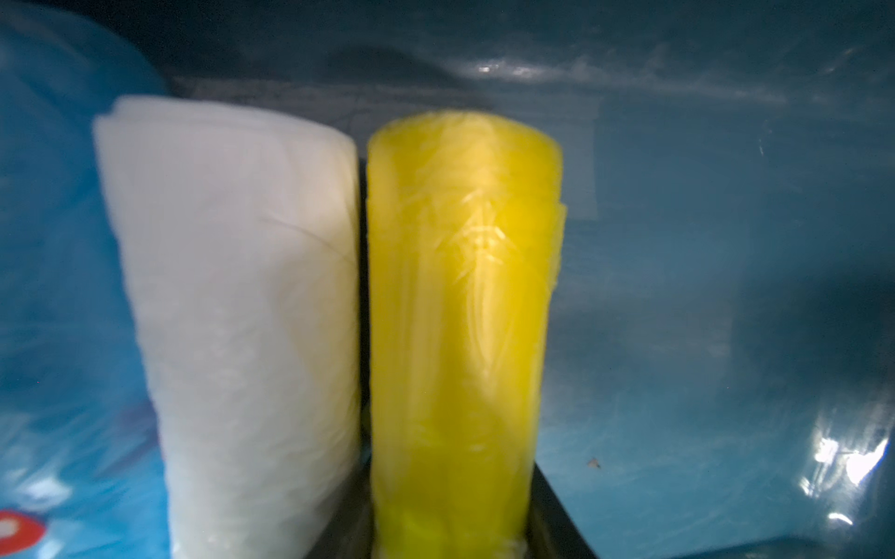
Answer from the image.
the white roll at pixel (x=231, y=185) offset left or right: left by 38mm
